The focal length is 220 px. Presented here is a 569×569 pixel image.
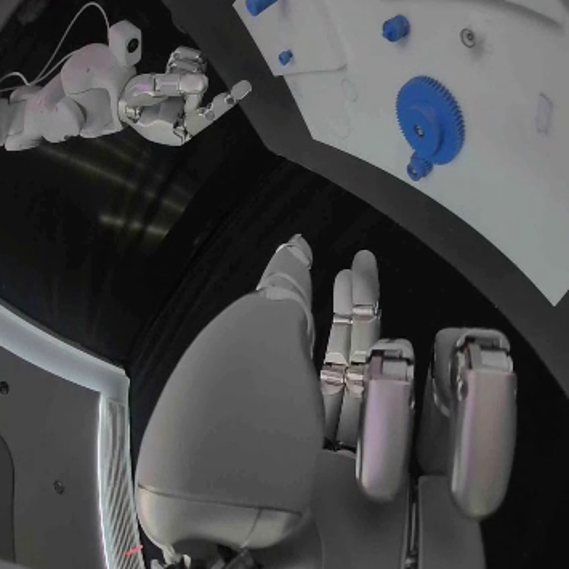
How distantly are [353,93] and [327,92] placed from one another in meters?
0.049

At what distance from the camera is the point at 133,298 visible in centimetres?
122.4

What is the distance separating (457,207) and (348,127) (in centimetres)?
16.3

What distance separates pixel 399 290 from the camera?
512 millimetres

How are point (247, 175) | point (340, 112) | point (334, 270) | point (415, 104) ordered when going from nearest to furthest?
point (415, 104) → point (340, 112) → point (334, 270) → point (247, 175)

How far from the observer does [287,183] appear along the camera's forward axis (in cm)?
101.7

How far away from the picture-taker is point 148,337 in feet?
4.210

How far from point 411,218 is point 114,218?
1366 millimetres

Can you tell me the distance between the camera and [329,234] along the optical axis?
73.6cm

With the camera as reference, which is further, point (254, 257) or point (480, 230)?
point (254, 257)

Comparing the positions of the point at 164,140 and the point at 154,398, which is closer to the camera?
the point at 164,140

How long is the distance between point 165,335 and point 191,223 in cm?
55.1

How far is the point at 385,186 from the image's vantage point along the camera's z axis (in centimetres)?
27.7

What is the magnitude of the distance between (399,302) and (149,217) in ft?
4.185

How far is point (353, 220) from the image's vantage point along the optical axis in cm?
70.1

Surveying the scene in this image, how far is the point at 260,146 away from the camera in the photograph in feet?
3.988

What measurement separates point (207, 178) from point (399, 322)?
1.166 meters

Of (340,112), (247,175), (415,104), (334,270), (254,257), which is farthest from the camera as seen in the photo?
(247,175)

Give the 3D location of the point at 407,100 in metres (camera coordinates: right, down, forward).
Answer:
(0.099, -0.126, 0.140)

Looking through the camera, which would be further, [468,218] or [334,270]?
[334,270]

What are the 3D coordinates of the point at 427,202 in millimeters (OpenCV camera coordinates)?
(164, -81, 216)

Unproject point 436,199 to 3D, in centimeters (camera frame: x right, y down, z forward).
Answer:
(16.4, -8.0, 19.8)

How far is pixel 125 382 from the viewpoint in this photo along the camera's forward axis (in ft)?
4.184
